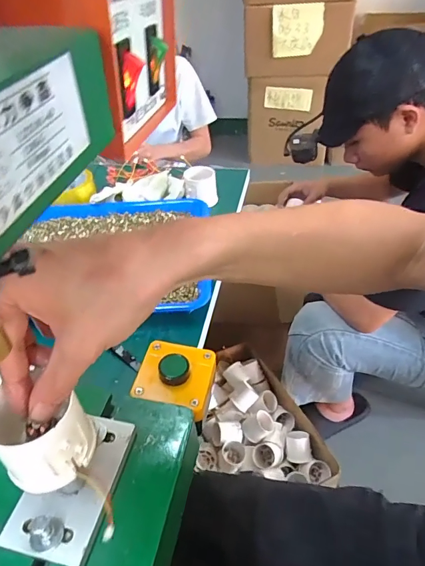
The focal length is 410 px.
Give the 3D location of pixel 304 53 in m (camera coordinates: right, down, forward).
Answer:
(0.396, -0.987, 1.751)

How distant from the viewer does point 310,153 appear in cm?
75.4

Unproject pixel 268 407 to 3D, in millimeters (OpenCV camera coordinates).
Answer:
(129, 289, 939)

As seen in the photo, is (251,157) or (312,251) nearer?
(312,251)

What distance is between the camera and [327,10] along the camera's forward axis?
63.11 inches

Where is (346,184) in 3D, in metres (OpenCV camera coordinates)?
(0.331, -0.244, 1.009)

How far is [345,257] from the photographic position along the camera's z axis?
0.296m

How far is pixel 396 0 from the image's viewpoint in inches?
75.08

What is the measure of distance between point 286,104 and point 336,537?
1.899m

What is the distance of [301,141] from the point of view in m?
0.783

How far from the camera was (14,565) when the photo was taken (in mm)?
265

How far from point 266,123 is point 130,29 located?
2007mm

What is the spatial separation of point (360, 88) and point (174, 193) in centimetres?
35.4

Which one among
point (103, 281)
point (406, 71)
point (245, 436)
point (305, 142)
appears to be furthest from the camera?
point (245, 436)

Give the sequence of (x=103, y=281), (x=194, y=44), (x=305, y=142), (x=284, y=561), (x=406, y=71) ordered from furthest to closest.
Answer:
(x=194, y=44) → (x=305, y=142) → (x=406, y=71) → (x=284, y=561) → (x=103, y=281)

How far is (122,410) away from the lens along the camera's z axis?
1.150 ft

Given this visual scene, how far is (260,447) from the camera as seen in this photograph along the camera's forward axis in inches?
34.44

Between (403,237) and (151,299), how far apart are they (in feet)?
0.654

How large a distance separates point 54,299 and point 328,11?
184.3 centimetres

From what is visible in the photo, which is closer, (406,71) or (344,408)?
(406,71)

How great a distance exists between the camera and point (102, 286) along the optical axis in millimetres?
201

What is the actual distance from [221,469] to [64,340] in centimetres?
75.0

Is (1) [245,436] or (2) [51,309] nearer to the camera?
(2) [51,309]
